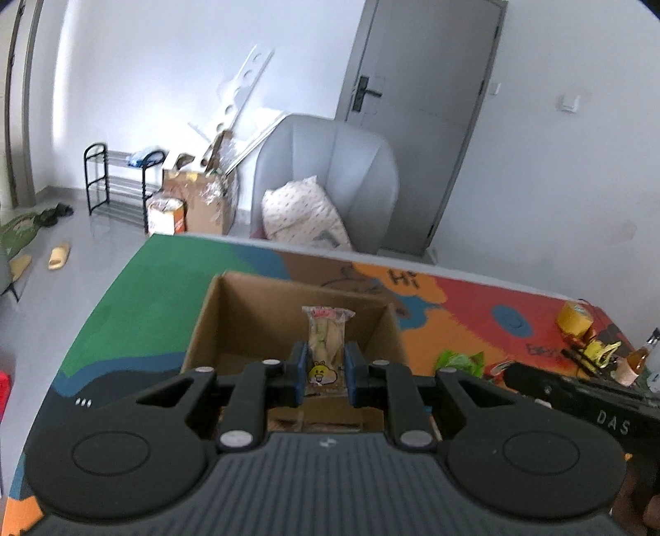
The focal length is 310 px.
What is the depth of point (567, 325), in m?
0.47
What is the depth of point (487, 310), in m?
0.48
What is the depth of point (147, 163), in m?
1.42
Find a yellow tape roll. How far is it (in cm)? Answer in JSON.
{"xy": [573, 320], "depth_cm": 46.0}
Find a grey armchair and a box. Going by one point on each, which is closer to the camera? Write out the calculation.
Grey armchair: at (351, 161), depth ≈ 96.8 cm
Box: at (251, 319), depth ≈ 26.8 cm
Comparison: 26.8 < 96.8
Closer to the camera: box
